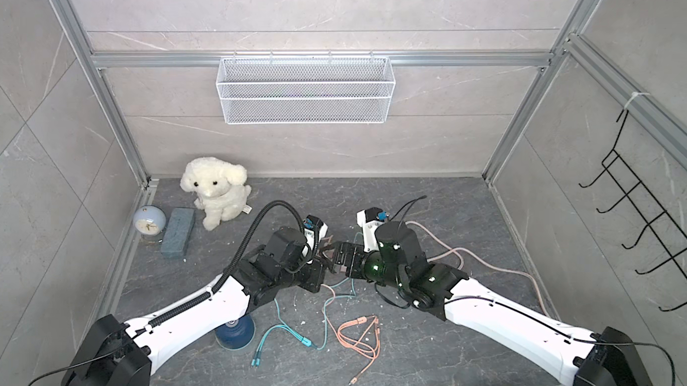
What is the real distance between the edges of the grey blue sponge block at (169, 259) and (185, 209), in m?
0.161
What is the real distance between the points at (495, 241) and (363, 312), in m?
0.473
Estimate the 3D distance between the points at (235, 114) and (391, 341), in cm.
71.0
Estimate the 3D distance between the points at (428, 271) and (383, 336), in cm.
33.6
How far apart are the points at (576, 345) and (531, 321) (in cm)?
5.3
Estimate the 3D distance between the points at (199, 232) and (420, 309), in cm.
70.4
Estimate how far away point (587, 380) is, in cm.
40.6
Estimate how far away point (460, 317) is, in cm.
55.2
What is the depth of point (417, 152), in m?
1.209
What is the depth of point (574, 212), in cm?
91.7
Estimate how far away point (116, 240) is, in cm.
113.0
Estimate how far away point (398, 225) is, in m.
0.638
